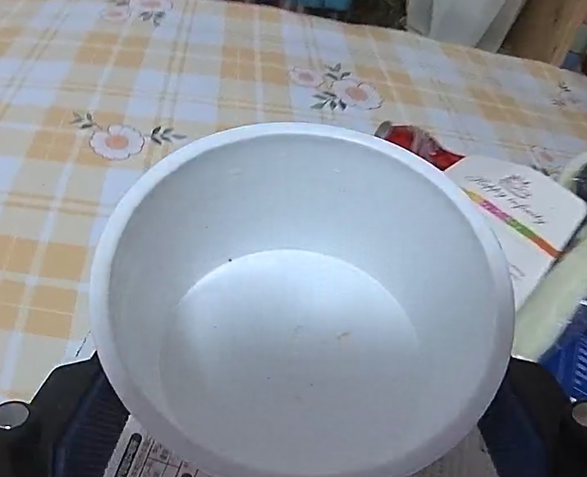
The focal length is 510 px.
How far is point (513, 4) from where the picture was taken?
48.6cm

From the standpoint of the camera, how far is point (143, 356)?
0.323ft

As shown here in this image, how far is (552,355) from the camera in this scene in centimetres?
18.3

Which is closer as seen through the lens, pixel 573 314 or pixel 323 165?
pixel 323 165

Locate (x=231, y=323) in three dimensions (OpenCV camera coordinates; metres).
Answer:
(-0.014, 0.020, 0.118)

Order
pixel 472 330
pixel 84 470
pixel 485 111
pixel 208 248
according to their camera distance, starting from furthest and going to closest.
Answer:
pixel 485 111
pixel 208 248
pixel 472 330
pixel 84 470

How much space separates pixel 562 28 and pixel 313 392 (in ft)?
1.800

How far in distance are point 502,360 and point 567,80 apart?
52.8cm

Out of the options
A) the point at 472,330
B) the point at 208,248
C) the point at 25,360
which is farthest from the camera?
the point at 25,360

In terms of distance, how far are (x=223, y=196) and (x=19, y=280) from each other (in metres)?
0.133

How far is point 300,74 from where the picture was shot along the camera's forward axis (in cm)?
36.3

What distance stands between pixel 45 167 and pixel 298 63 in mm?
213

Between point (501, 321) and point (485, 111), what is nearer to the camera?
point (501, 321)

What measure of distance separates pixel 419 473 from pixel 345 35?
0.383m

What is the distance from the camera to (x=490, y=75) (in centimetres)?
44.8

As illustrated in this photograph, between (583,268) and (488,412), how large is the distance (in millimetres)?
120

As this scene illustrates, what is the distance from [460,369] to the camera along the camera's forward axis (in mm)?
97

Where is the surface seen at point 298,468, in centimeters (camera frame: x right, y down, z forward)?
(0.1, 4.1, 8.3)

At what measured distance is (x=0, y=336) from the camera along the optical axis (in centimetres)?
18.0

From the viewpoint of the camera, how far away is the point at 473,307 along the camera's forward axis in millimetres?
103

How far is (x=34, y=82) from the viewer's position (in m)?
0.291

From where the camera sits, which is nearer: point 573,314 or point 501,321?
point 501,321

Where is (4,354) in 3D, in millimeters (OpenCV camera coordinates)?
(-115, 49, 176)
